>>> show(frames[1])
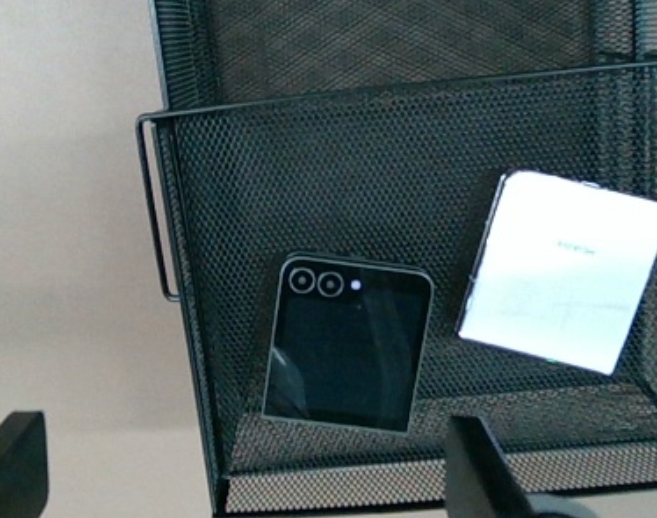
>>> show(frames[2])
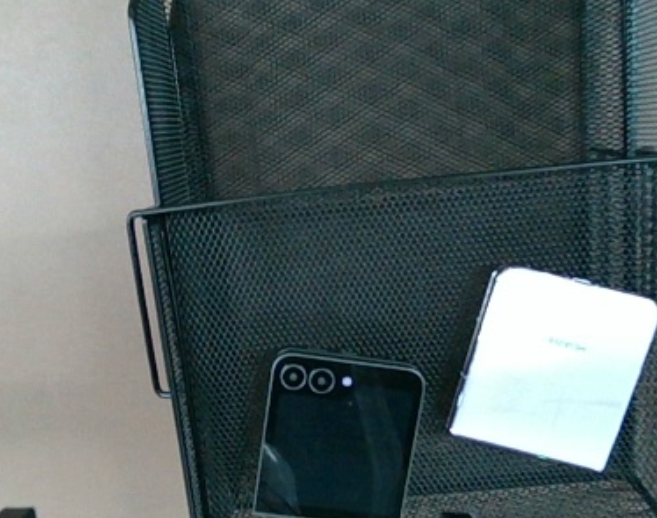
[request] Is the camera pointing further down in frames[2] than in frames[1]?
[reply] No
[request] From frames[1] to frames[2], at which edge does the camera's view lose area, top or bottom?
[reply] Bottom
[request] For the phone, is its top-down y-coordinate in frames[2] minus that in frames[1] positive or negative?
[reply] Positive
